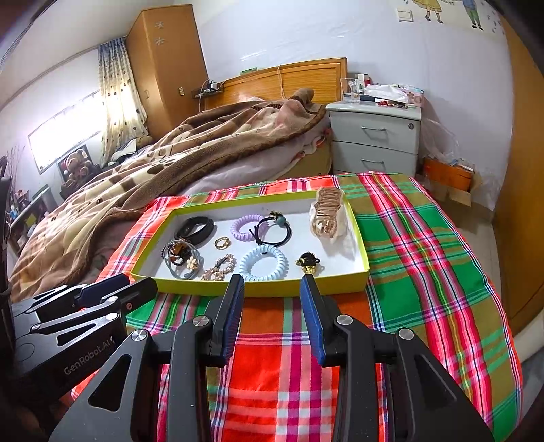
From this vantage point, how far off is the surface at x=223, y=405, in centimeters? Approximately 12.3 cm.
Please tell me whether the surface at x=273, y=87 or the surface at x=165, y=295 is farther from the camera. The surface at x=273, y=87 is deeper.
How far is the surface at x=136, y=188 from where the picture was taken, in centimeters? 58.6 cm from the camera.
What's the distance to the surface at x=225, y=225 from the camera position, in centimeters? Looks like 31.5 cm.
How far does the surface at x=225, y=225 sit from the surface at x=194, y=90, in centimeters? Around 198.5 cm.
